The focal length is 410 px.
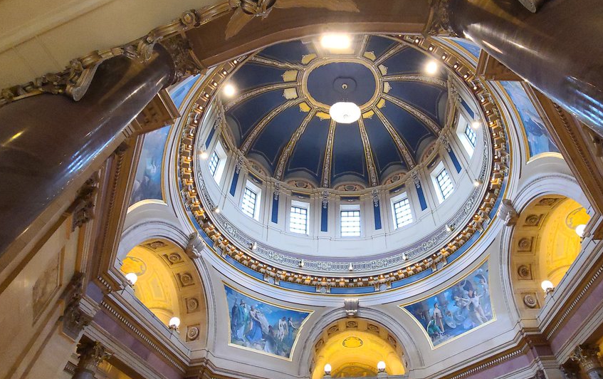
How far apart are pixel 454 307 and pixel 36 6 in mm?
15238

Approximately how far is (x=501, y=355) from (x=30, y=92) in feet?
46.0

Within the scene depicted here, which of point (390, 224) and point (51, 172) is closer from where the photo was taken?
point (51, 172)

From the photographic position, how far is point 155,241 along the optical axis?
13.9 metres

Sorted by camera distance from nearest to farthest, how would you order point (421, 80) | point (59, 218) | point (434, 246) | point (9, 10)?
1. point (9, 10)
2. point (59, 218)
3. point (434, 246)
4. point (421, 80)

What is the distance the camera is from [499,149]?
45.4 ft

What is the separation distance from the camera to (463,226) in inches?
624

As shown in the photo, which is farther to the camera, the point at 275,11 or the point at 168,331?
the point at 168,331

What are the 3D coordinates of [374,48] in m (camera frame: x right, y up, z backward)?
(3.59, 6.79, -20.25)

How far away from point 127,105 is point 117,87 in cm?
20

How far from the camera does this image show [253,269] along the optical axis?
17.1 m

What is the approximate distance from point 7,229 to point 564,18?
14.9 feet

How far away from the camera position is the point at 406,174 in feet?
71.6

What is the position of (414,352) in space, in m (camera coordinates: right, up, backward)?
(4.43, -6.36, -15.55)

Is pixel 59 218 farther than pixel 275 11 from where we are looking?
Yes

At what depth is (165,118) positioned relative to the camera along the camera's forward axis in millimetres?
7773

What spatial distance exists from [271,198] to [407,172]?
739 centimetres

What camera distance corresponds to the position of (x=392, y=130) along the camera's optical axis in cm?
2244

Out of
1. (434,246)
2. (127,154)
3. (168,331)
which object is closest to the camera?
(127,154)

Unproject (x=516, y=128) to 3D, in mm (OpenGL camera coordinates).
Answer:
(6793, 1906, -12787)

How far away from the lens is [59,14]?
15.4ft

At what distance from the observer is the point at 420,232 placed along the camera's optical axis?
61.3 ft

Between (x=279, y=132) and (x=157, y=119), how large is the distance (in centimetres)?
1513
